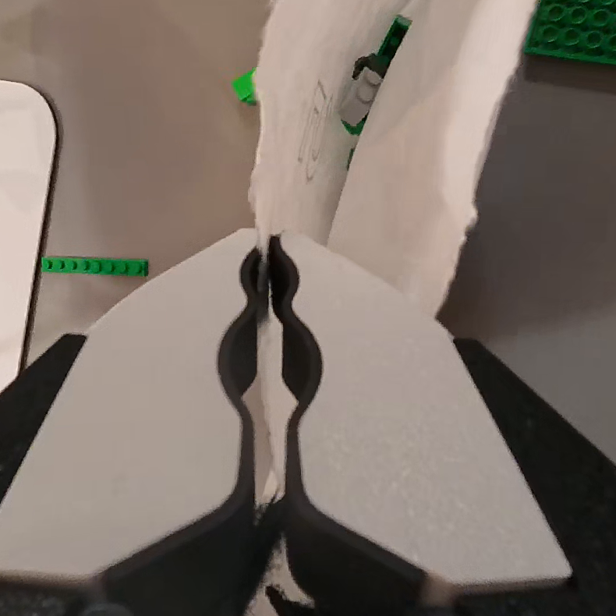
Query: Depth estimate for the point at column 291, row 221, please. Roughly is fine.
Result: 130 mm.
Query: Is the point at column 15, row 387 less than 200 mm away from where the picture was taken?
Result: Yes
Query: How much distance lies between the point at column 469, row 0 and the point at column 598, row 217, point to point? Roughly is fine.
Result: Around 169 mm, point to point.
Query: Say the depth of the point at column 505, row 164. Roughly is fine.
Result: Somewhere near 262 mm.
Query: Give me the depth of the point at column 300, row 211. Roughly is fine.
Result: Its depth is about 131 mm.
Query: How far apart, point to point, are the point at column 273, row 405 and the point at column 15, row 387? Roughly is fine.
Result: Close to 94 mm.
